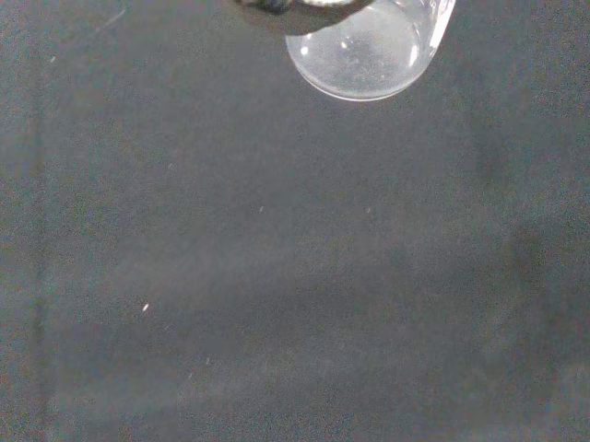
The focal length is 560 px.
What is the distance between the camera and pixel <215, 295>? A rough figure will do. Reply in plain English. Close to 27 cm.
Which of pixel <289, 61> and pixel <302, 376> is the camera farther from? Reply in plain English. Pixel <289, 61>.
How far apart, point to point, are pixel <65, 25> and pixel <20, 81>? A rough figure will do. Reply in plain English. Just about 4 cm.
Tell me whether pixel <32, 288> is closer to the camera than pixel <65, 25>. yes
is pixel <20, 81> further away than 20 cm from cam yes
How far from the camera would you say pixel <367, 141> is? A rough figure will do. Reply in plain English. About 29 cm.
